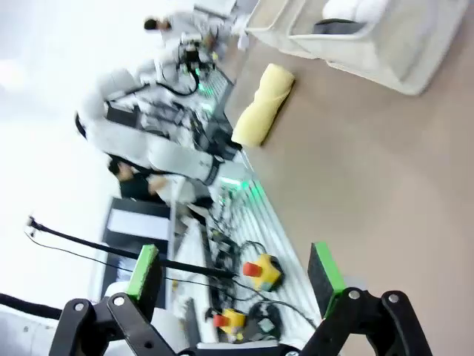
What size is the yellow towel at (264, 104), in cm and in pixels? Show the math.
True size ≈ 21.6 cm
Edges: (243, 144), (284, 68)
Size in the image = √((284 − 243)² + (144 − 68)²) = 86 px
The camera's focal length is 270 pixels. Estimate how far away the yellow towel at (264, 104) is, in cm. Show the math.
Depth = focal length × true size ÷ size in the image = 270 × 21.6 ÷ 86 = 67.8 cm
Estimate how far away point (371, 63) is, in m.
0.302
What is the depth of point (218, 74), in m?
2.471
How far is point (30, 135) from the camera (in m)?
3.561
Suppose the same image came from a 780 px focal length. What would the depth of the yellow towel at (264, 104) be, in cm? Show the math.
Depth = focal length × true size ÷ size in the image = 780 × 21.6 ÷ 86 = 195.9 cm
